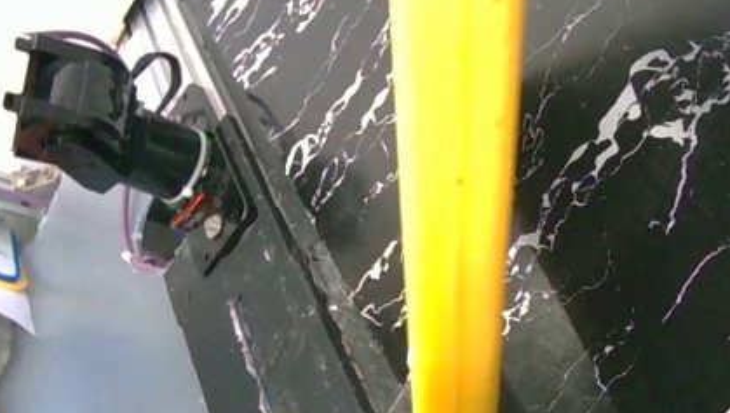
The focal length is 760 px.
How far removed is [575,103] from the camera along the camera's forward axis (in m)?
0.37

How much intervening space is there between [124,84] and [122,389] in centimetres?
24.6

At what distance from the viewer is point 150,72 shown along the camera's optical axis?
31.61 inches

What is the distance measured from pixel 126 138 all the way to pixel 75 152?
0.123ft

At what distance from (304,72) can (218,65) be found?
141 mm

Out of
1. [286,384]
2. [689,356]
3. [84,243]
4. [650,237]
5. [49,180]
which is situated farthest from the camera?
[49,180]

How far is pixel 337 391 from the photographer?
1.443ft

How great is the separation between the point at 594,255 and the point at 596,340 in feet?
0.13

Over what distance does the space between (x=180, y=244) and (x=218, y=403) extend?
0.529 feet

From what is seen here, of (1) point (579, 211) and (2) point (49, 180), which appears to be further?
(2) point (49, 180)

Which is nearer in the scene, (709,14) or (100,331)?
(709,14)

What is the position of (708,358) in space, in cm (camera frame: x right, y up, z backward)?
(13.5, -5.9, -27.8)

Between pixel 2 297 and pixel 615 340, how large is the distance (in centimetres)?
71.2

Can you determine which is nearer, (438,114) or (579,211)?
(438,114)

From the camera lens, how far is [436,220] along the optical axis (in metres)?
0.06

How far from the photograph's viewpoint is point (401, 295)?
421mm

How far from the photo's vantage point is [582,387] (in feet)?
1.04

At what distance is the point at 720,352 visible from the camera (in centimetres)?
27.5

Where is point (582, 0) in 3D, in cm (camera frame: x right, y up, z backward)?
(11.4, 10.7, -39.0)

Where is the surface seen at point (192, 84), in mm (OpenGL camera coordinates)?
(-150, 107, -713)

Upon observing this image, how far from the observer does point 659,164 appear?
12.75 inches

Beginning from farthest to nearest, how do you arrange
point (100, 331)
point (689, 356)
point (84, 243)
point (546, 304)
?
point (84, 243) → point (100, 331) → point (546, 304) → point (689, 356)

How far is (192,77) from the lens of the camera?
2.359 ft
